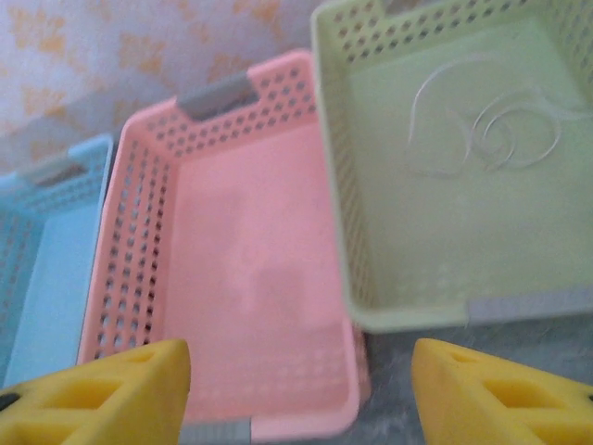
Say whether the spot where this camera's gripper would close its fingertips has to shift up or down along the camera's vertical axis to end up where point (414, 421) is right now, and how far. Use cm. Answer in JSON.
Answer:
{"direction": "down", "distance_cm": 10.4}

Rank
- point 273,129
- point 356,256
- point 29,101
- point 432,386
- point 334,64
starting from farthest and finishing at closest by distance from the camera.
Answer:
point 29,101
point 273,129
point 334,64
point 356,256
point 432,386

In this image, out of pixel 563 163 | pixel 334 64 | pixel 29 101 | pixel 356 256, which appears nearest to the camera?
pixel 356 256

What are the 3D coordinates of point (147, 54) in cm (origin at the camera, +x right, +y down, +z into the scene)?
(-16.6, -18.0, 39.2)

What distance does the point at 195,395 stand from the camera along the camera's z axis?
0.310 m

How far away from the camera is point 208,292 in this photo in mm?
347

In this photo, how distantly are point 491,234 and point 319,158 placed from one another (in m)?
0.170

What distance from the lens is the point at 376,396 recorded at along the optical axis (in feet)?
0.860

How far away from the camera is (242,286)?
336 mm

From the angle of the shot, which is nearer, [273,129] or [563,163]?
[563,163]

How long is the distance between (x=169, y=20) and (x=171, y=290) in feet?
0.894

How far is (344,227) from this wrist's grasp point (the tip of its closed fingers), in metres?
0.151

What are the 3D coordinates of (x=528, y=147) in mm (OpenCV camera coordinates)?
(185, -58, 291)

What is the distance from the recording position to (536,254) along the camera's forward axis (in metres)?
0.259

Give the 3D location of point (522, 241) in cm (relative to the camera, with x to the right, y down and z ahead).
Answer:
(16.4, 1.6, 26.6)

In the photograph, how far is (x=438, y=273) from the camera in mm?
278

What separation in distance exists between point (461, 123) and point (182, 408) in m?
0.318

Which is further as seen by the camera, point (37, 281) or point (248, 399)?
point (37, 281)

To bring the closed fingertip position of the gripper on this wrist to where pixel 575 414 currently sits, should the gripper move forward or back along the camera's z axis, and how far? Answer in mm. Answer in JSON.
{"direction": "back", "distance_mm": 35}

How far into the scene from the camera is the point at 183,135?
39.2cm

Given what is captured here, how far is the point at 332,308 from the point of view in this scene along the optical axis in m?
0.297

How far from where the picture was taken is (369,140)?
34.9 centimetres

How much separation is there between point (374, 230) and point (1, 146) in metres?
0.501

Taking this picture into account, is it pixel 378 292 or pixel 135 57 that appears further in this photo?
pixel 135 57

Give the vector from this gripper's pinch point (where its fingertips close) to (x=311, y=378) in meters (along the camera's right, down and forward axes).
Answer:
(0.009, 0.089, 0.188)

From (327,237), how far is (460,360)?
0.248 metres

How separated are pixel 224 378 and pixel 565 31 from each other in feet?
1.334
